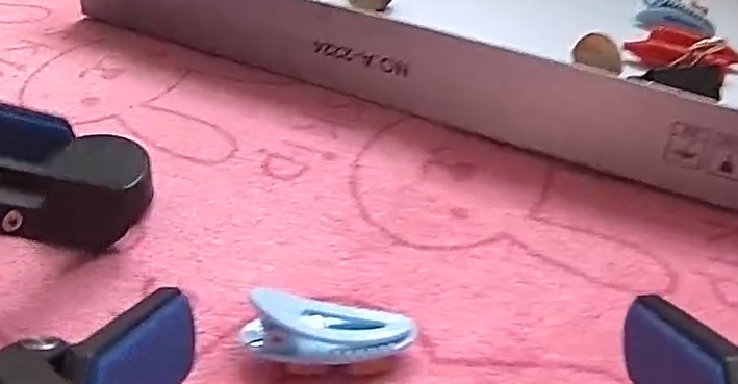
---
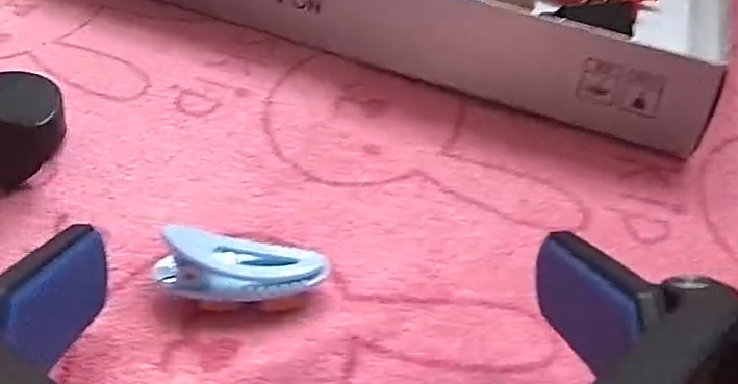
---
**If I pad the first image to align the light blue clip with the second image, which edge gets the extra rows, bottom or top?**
bottom

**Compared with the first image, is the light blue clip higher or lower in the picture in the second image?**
higher

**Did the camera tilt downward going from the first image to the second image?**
yes

